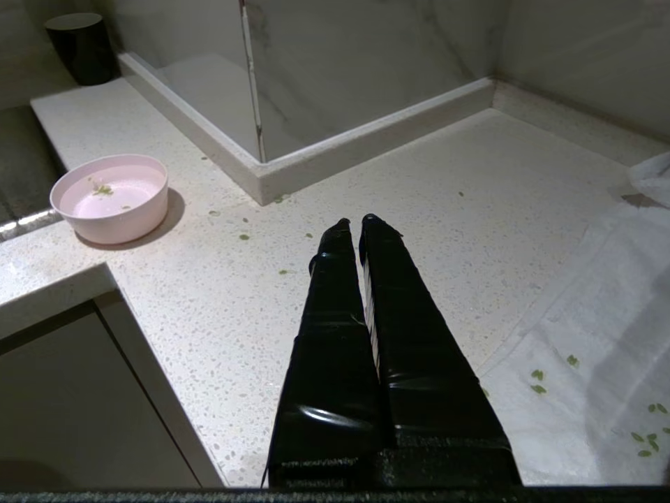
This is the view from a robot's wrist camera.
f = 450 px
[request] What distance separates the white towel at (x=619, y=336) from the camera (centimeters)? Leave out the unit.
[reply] 38.0
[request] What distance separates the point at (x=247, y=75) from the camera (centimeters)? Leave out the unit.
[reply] 44.9
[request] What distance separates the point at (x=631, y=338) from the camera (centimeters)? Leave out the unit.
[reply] 37.8
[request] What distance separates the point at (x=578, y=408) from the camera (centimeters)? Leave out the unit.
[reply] 33.3
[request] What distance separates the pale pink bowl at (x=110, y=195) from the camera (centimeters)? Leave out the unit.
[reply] 53.6
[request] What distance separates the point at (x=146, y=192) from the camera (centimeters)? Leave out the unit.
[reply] 53.7
